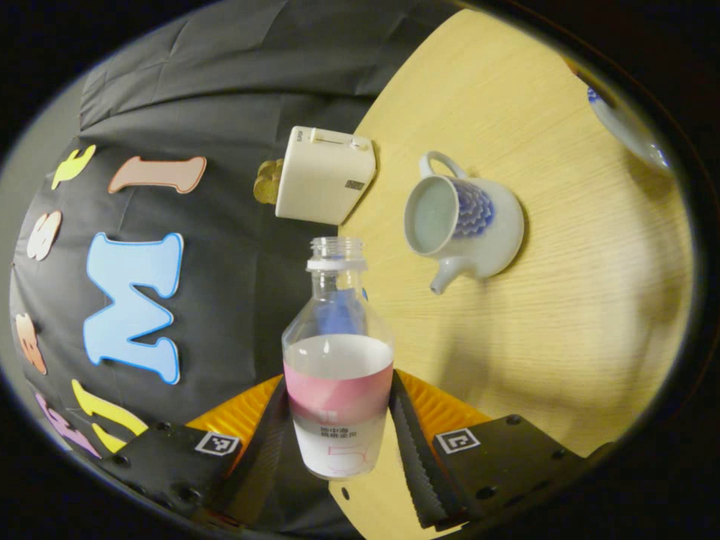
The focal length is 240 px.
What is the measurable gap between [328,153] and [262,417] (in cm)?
41.0

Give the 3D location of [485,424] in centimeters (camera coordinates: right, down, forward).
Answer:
(5.4, 6.9, 6.7)

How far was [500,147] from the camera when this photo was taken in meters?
0.150

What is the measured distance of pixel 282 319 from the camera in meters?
0.500

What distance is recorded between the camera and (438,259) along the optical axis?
0.146 meters

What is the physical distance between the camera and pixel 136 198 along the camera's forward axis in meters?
0.419

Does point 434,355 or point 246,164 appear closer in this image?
point 434,355

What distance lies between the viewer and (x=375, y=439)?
0.114 metres

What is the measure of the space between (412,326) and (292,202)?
361mm

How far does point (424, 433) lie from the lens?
7.5 cm

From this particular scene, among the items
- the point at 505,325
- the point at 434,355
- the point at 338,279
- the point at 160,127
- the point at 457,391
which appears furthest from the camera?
the point at 160,127

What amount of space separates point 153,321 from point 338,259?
0.528 metres

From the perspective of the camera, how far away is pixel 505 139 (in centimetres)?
14.1

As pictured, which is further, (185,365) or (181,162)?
(181,162)

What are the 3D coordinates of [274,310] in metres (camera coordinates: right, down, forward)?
(-0.189, 0.103, 0.498)

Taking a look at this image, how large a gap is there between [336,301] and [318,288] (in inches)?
0.48

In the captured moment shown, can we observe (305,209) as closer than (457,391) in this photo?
No

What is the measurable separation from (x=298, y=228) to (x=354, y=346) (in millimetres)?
523

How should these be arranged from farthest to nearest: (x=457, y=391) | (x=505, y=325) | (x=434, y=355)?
(x=434, y=355) → (x=457, y=391) → (x=505, y=325)

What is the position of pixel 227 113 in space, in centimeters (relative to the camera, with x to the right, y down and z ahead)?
(-43.5, -63.2, 56.8)

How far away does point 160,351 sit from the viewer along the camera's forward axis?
1.183 ft

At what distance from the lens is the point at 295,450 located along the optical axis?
1.370ft

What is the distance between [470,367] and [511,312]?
0.211ft
